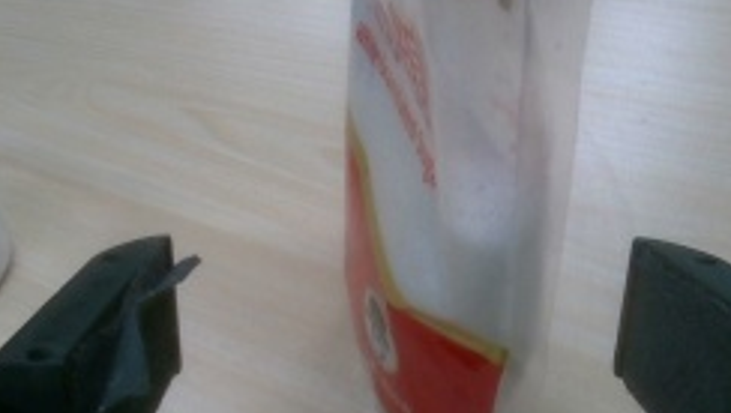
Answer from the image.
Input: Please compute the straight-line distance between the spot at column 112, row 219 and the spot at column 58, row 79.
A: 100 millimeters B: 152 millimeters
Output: B
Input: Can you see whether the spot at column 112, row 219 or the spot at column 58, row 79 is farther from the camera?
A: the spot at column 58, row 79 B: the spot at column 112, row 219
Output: A
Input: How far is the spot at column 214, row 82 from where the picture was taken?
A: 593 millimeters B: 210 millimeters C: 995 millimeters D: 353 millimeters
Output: D
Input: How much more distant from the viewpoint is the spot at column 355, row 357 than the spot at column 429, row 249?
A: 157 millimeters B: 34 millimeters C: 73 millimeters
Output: C
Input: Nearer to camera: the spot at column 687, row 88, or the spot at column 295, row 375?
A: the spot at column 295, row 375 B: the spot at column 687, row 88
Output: A
